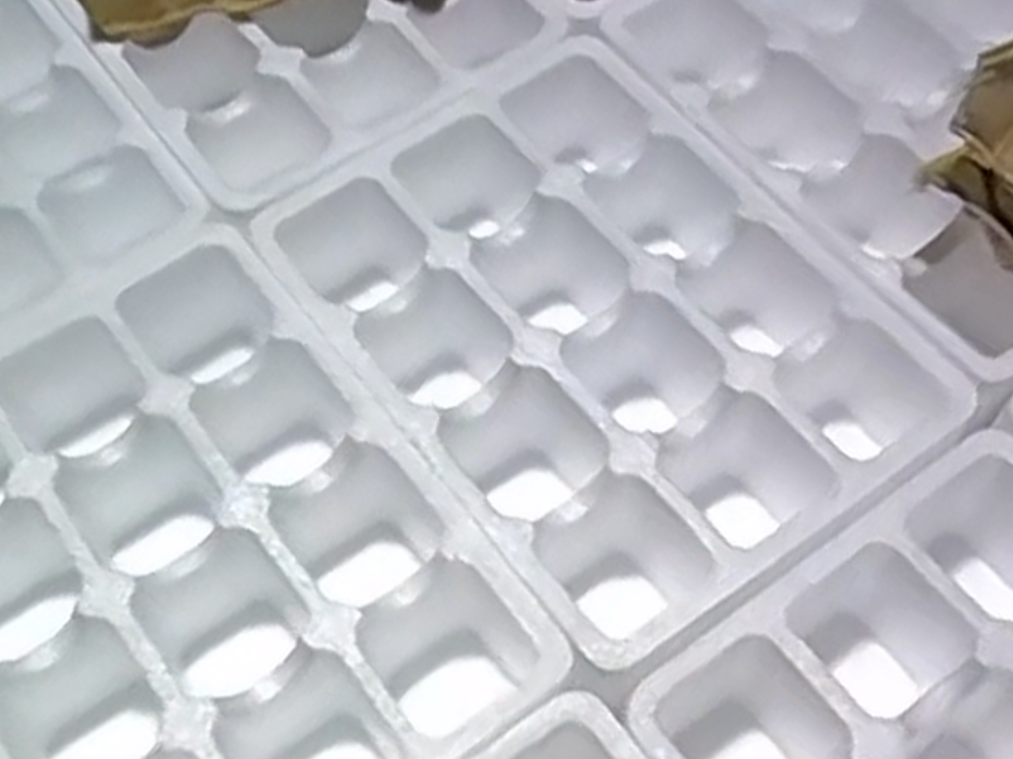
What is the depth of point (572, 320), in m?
0.511
